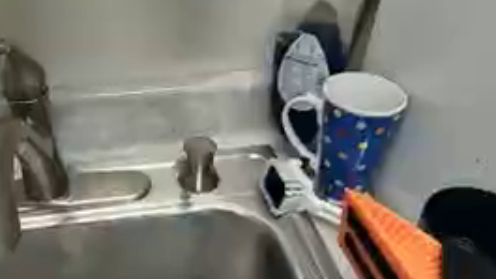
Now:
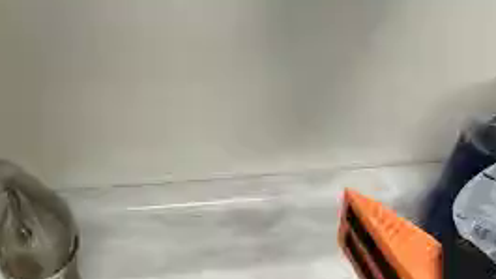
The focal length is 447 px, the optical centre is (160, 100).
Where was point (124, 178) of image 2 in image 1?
[78, 78]
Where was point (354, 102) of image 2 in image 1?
[216, 22]
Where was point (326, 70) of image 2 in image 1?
[194, 0]
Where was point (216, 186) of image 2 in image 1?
[137, 82]
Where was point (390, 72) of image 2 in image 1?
[233, 1]
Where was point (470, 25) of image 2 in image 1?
out of view
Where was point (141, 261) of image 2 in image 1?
[92, 135]
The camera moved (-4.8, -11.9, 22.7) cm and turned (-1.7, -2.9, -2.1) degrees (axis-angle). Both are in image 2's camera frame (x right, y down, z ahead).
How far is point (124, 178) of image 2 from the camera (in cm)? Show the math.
In image 1: (78, 78)
Lens distortion: small
Corrected for the turn = (78, 78) rotated by (1.7, 2.9, 2.1) degrees = (102, 62)
Parallax in y = 62 - 178 = -116 px
Pixels from centre = 62 - 100 = -38 px
Depth = (focal length · move down - pixels from centre · move ahead) / parallax = (447 · (-11.9) - (-38) · 22.7) / (-116) = (-5319.3 - (-862.6)) / (-116) = -4456.7 / (-116) = 38.4 cm
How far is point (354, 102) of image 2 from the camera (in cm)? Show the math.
In image 1: (216, 22)
Lens distortion: small
Corrected for the turn = (216, 22) rotated by (1.7, 2.9, 2.1) degrees = (243, 10)
Parallax in x = 243 - 354 = -111 px
Pixels from centre = 243 - 160 = 83 px
Depth = (focal length · move right - pixels from centre · move ahead) / parallax = (447 · (-4.8) - 83 · 22.7) / (-111) = (-2145.6 - 1884.1) / (-111) = -4029.7 / (-111) = 36.3 cm
